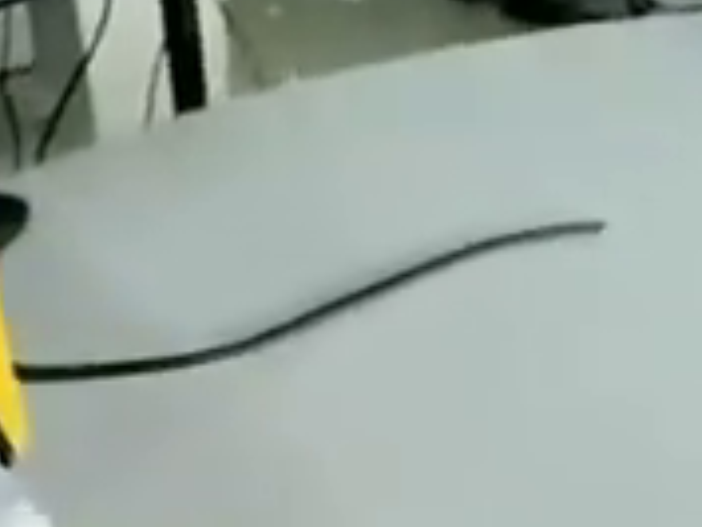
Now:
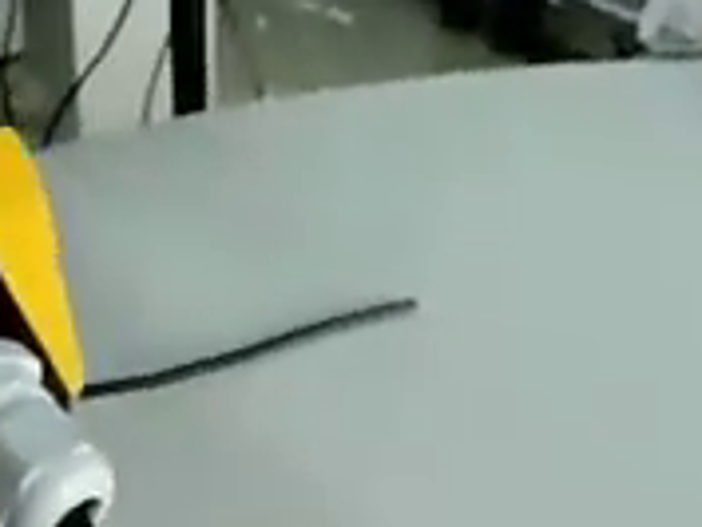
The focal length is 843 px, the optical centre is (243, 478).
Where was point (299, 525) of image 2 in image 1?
[301, 525]
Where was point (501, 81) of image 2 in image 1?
[504, 51]
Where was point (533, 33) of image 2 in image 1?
out of view
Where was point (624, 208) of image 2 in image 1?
[633, 170]
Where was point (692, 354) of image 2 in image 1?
out of view
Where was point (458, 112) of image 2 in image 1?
[459, 87]
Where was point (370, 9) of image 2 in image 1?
out of view
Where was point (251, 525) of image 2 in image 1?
out of view
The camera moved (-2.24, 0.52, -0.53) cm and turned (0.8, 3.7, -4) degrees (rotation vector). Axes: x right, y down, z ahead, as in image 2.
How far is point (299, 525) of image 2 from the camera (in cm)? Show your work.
Same point in image 1: (301, 525)
Lens distortion: small
Corrected for the turn = (301, 525) rotated by (-0.8, -3.7, 4) degrees = (243, 539)
Parallax in x = 243 - 299 = -56 px
Pixels from centre = 243 - 243 = 0 px
Depth = (focal length * move right - pixels from centre * move ahead) / parallax = (843 * (-2.24) - 0 * (-0.53)) / (-56) = (-1888.32 - 0) / (-56) = -1888.32 / (-56) = 33.7 cm
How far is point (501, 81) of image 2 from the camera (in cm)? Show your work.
Same point in image 1: (504, 51)
Lens distortion: too large to triangulate
Depth by eye ~ 72.9 cm
